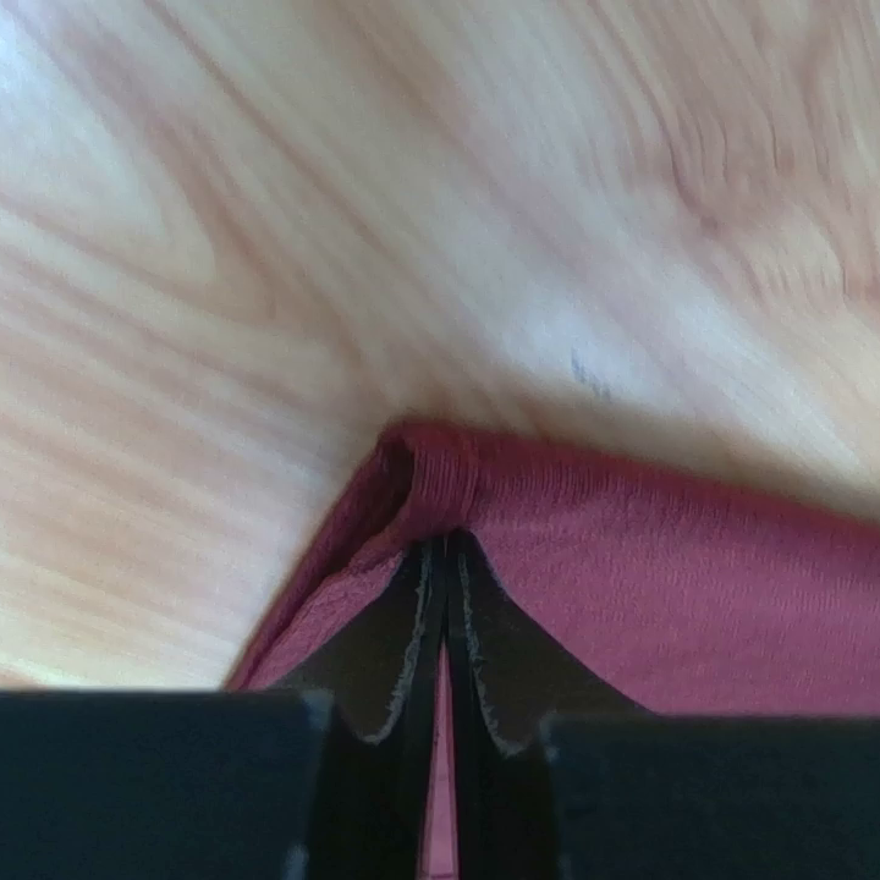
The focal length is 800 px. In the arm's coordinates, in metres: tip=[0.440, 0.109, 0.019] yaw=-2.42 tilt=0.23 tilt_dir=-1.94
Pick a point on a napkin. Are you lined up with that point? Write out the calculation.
Napkin: at (795, 587)
Where the gripper would land: (442, 534)
Gap right in the image ≈ 0.085 m
Gap up in the image ≈ -0.036 m
Image right, in the arm's axes = (cos(yaw), sin(yaw)) = (cos(-2.42), sin(-2.42)) = (-0.751, -0.661)
Image up, in the arm's axes = (-sin(yaw), cos(yaw)) = (0.661, -0.751)
Move = gap right × image right + gap up × image up = 0.085 × (-0.751, -0.661) + (-0.036) × (0.661, -0.751) = (-0.088, -0.029) m
Goal = tip + move = (0.440, 0.109) + (-0.088, -0.029) = (0.352, 0.080) m
Distance to move = √((-0.088)² + (-0.029)²) = 0.093 m
Lined up (within 0.02 m)? 0.093 ≥ 0.02, so no
